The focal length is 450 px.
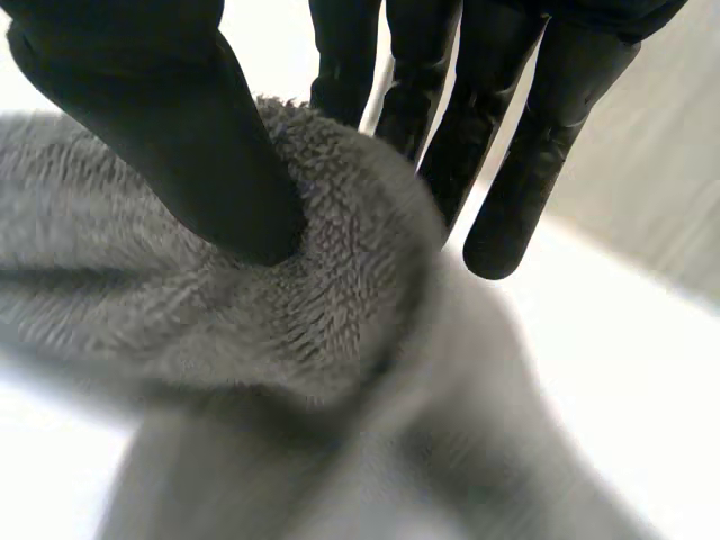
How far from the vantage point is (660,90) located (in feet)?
1.803

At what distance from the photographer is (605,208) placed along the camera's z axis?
24.10 inches

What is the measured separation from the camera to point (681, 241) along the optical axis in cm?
55.1

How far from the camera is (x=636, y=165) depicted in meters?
0.579

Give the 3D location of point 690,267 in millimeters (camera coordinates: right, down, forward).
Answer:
(416, 1, 546)

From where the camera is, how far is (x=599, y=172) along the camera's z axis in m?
0.614

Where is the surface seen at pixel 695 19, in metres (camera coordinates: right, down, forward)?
(0.399, -0.290, 0.517)

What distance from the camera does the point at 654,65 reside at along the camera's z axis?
55.1cm

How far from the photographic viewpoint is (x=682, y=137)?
1.768 ft

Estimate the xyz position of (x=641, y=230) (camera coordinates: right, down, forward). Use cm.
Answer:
(37.8, -4.8, 58.2)

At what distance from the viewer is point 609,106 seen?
1.950 feet

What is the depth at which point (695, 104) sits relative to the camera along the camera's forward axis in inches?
20.69
